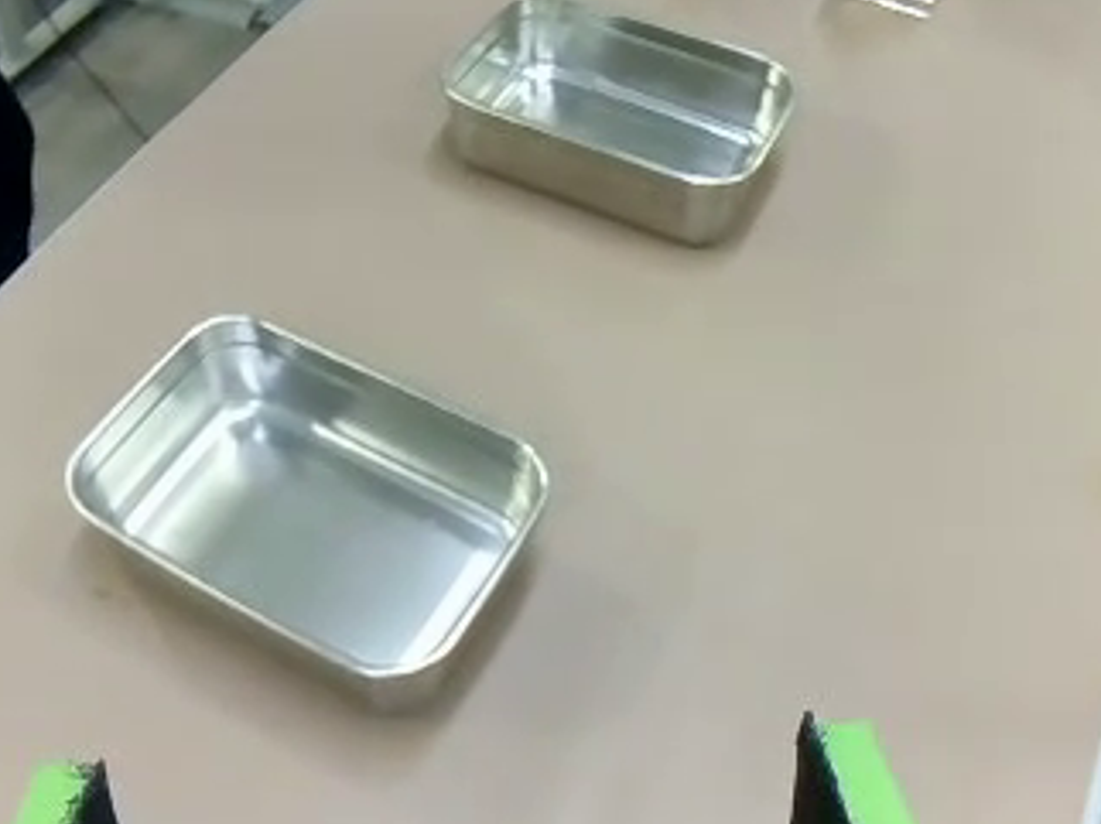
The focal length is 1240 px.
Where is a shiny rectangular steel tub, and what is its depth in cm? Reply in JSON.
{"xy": [302, 490], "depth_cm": 56.7}
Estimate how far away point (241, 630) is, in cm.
52.2
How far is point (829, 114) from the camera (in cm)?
73.7
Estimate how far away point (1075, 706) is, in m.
0.49
